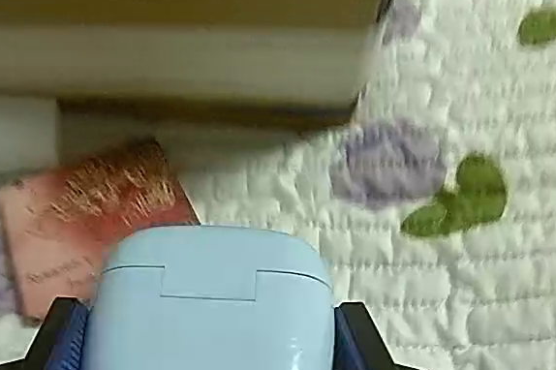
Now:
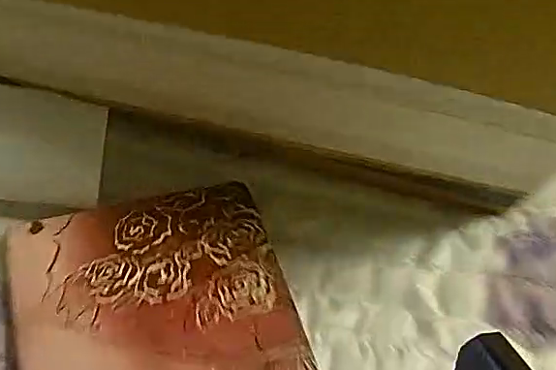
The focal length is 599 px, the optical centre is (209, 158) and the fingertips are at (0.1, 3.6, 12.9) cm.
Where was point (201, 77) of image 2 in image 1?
[111, 66]
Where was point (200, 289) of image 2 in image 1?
[124, 200]
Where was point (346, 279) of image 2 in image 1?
[228, 185]
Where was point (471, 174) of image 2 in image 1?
[298, 96]
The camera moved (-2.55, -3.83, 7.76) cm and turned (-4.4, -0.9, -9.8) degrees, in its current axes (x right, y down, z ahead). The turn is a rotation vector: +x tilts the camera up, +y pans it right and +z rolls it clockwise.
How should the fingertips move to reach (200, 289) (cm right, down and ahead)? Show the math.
Same point in image 1: (124, 200)
Lens distortion: small
With the camera's turn undone = (124, 200) rotated by (4.4, 0.9, 9.8) degrees = (132, 140)
Disparity in y = 140 − 289 = -149 px
Pixels from centre = 140 − 158 = -18 px
Depth = (focal length × move down − pixels from centre × move ahead) ÷ disparity = (599 × (-3.83) − (-18) × 7.76) ÷ (-149) = (-2294.17 − (-139.68)) ÷ (-149) = -2154.49 ÷ (-149) = 14.5 cm
Right of the camera = (x − centre x) × depth ÷ focal length = (200 − 209) × 14.5 ÷ 599 = -0.2 cm
Down from the camera = (y − centre y) × depth ÷ focal length = (289 − 158) × 14.5 ÷ 599 = 3.2 cm
From the fingertips = (right, down, depth) − fingertips = (-0.2, 3.2, 14.5) − (0.1, 3.6, 12.9) = (-0.3, -0.4, 1.6) cm
Between the fingers? no
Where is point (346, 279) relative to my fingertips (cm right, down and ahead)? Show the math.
Same point in image 1: (228, 185)
Lens distortion: small
With the camera's turn undone = (228, 185) rotated by (4.4, 0.9, 9.8) degrees = (236, 143)
Disparity in y = 143 − 279 = -136 px
Pixels from centre = 143 − 158 = -15 px
Depth = (focal length × move down − pixels from centre × move ahead) ÷ disparity = (599 × (-3.83) − (-15) × 7.76) ÷ (-136) = (-2294.17 − (-116.4)) ÷ (-136) = -2177.77 ÷ (-136) = 16.0 cm
Right of the camera ≈ 3.8 cm
Down from the camera ≈ 3.3 cm
From the fingertips = (right, down, depth) − fingertips = (3.8, 3.3, 16.0) − (0.1, 3.6, 12.9) = (3.7, -0.3, 3.1) cm
Between the fingers? no
